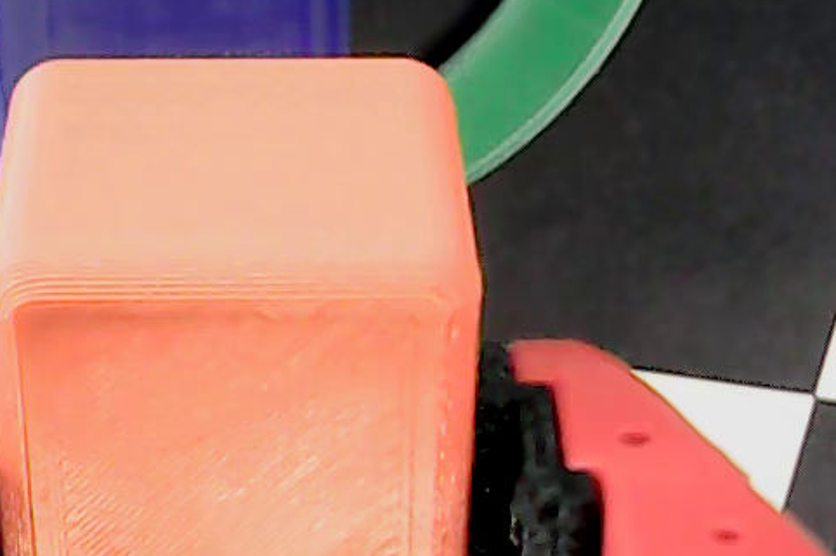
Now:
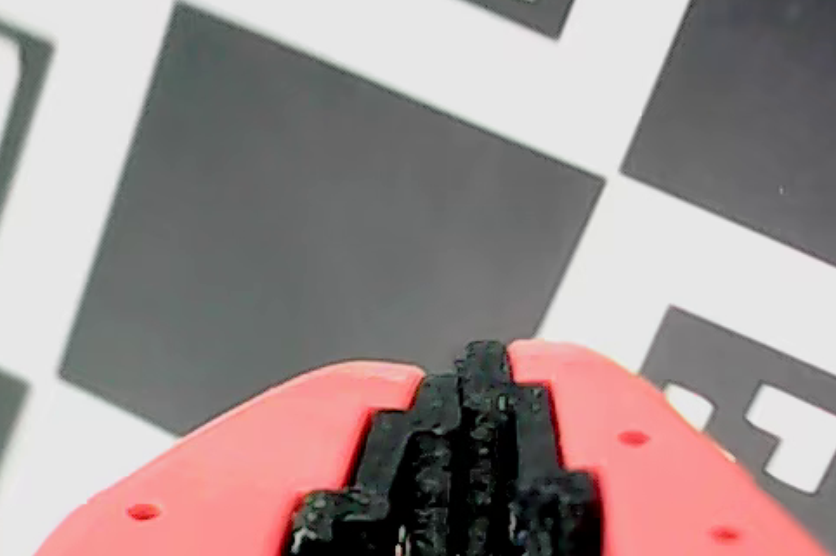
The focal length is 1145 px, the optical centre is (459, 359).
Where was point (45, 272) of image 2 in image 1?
out of view
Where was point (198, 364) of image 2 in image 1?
out of view
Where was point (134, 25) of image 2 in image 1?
out of view
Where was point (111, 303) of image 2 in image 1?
out of view
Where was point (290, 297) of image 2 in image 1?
out of view
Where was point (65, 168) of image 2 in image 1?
out of view
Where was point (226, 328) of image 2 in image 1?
out of view
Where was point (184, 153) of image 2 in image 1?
out of view
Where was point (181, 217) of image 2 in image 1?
out of view
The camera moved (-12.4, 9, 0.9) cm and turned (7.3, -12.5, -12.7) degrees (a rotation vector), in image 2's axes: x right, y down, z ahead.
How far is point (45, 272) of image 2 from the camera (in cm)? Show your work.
Same point in image 1: out of view, so can't triangulate
Estimated depth ≈ 19.7 cm
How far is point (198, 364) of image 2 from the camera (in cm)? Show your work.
Same point in image 1: out of view, so can't triangulate
Estimated depth ≈ 19.3 cm
